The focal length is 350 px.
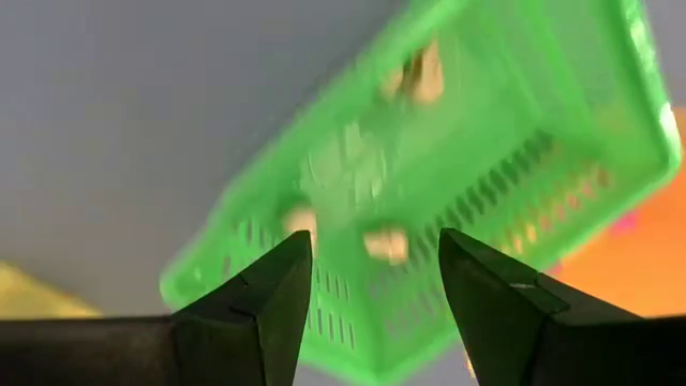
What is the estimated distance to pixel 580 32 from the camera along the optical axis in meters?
0.105

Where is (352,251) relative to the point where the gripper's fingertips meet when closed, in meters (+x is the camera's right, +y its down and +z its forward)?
(-0.005, 0.012, 0.073)

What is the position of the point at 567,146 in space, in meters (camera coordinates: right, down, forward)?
(0.100, -0.021, 0.154)

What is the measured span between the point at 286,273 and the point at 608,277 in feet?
0.711

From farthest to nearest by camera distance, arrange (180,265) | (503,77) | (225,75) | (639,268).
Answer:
(639,268) → (503,77) → (225,75) → (180,265)

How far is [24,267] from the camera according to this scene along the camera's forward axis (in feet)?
0.492

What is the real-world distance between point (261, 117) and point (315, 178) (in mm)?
36

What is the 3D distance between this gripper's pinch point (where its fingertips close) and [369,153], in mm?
60

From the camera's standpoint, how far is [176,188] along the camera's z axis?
0.483 feet

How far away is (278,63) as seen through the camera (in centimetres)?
13.2

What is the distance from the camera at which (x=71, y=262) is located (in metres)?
0.153

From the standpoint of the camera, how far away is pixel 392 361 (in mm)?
157

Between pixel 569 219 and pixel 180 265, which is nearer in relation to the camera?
pixel 180 265

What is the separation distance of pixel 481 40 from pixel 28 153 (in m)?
0.180

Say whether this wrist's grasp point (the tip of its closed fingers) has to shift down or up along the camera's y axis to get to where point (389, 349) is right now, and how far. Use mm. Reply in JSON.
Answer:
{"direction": "down", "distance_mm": 53}

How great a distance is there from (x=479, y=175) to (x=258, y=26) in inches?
4.78

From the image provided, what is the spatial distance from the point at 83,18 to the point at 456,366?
0.294 m

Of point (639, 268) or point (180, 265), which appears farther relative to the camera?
point (639, 268)

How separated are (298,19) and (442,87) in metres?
0.060

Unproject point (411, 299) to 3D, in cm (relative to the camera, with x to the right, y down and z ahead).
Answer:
(3.4, 5.1, 16.7)

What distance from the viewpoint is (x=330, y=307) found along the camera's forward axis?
0.526 feet

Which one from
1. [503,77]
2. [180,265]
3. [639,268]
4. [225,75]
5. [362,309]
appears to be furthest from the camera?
[639,268]

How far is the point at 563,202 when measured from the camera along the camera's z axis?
0.473 feet

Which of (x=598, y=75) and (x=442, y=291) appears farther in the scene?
(x=442, y=291)

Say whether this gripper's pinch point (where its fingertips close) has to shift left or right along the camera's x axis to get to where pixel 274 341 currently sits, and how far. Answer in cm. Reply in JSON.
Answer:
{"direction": "left", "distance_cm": 2.3}

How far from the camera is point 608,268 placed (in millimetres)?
208

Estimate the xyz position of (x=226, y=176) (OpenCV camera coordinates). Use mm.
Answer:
(-49, -7, 149)
